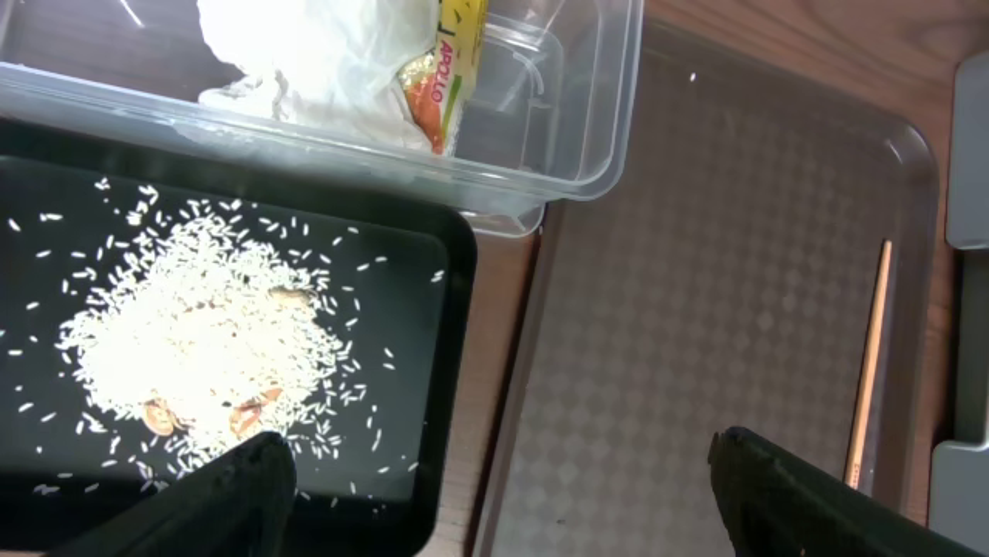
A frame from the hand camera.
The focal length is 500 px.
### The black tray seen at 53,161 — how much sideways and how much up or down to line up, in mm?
Left by 236mm, then up by 12mm.

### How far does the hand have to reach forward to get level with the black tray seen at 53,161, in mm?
Approximately 193mm.

